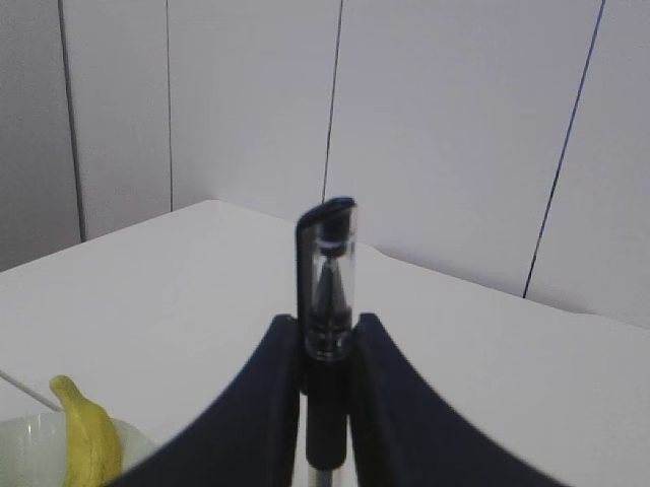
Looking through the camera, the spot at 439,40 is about seventy-eight centimetres away.
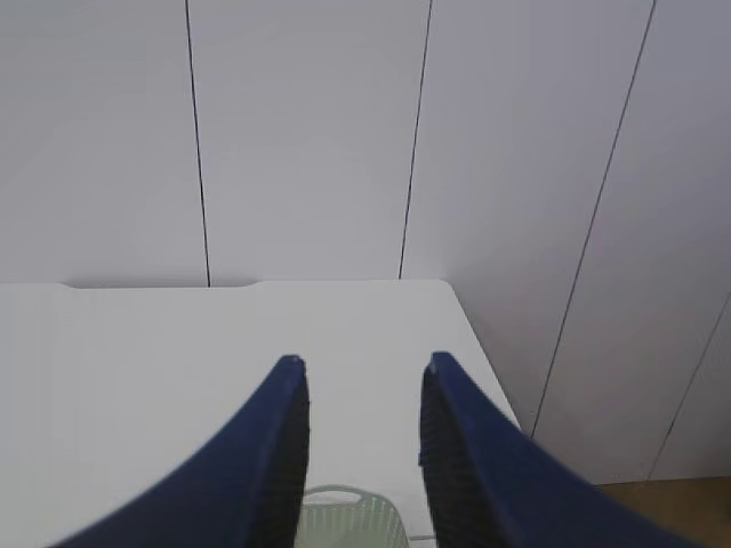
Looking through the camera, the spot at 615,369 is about one hundred thirty-eight centimetres away.
